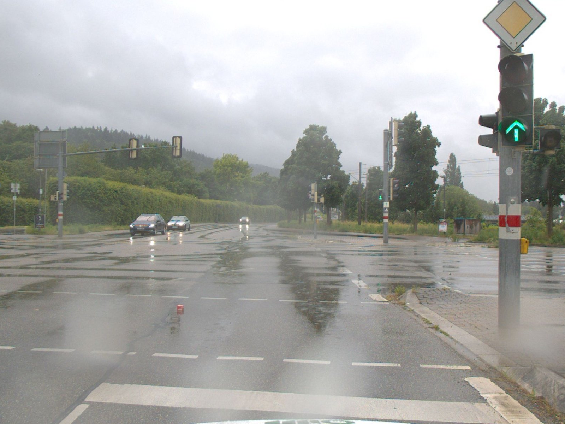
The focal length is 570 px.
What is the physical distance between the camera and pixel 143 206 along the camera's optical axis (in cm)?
5933

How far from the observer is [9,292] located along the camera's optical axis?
35.0 ft

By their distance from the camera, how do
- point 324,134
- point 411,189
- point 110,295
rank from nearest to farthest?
point 110,295, point 411,189, point 324,134

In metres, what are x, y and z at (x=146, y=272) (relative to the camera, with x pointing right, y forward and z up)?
(-3.41, 14.30, -1.45)

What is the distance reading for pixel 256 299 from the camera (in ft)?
33.0

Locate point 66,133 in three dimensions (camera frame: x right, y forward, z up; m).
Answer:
(-14.57, 38.34, 5.04)

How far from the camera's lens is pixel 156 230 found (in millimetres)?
40878

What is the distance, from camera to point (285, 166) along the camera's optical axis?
6428cm

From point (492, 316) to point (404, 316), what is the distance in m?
1.23

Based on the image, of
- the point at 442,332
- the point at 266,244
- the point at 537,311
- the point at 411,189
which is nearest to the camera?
the point at 442,332

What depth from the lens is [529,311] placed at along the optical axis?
8975mm

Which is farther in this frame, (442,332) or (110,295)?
(110,295)

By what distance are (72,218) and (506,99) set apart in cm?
4542

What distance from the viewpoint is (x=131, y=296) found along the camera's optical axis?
33.3 feet

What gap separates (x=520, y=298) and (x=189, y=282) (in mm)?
6550

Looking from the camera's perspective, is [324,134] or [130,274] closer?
[130,274]

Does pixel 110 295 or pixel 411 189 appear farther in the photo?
pixel 411 189

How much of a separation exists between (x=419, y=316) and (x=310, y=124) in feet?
154

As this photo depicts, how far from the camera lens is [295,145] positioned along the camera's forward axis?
64760mm

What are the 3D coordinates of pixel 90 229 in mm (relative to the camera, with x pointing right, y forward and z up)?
(-14269, 42257, -1255)

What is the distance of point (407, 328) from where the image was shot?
25.2 ft

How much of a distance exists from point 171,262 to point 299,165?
3736 cm

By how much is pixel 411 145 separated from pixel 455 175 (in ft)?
125
